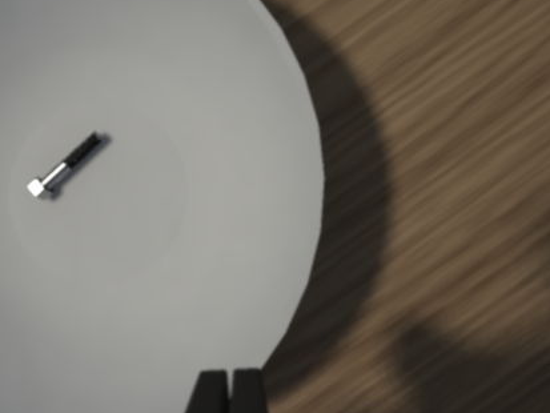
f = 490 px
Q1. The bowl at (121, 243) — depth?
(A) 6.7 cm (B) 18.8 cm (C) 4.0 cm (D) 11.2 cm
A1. B

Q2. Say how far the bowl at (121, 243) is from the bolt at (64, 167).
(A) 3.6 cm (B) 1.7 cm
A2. A

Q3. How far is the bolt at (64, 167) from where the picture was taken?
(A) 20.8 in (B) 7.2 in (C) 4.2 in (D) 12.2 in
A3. B

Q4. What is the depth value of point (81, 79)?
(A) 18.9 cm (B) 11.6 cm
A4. A

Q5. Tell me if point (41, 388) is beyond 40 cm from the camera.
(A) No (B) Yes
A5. A

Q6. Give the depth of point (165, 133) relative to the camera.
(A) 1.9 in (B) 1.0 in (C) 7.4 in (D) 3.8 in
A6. C

